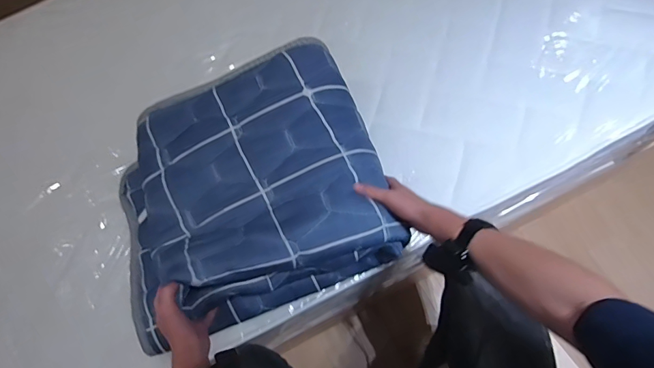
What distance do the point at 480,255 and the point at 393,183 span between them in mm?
241

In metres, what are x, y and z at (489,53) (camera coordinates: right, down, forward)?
(0.391, -0.315, 0.993)

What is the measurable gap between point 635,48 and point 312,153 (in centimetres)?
78.6

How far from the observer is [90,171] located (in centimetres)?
94.7

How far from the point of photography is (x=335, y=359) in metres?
1.21

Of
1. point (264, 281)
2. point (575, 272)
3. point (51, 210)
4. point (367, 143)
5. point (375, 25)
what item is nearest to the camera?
point (575, 272)

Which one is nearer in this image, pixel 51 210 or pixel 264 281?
pixel 264 281

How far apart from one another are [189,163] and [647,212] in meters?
1.37

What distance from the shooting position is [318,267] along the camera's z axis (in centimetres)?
69.4

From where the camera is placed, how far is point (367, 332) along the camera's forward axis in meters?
1.24

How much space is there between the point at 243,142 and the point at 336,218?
0.24 meters

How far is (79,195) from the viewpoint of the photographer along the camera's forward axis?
3.050 feet

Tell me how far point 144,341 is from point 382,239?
49.3 cm

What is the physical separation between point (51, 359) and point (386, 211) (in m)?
0.76

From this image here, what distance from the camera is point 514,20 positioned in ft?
3.30

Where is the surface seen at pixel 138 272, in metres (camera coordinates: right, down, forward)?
(-0.379, 0.178, 0.785)

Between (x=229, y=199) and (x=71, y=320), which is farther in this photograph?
(x=71, y=320)

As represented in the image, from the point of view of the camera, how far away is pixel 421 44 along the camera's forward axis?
1052 millimetres

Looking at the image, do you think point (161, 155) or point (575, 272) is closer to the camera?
point (575, 272)

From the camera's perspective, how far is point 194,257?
649 mm

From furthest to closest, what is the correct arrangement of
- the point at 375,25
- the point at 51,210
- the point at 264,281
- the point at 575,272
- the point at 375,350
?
the point at 375,350 → the point at 375,25 → the point at 51,210 → the point at 264,281 → the point at 575,272

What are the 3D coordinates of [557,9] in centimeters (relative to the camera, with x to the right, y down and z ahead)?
(55.4, -42.0, 99.9)

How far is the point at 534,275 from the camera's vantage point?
0.47 metres
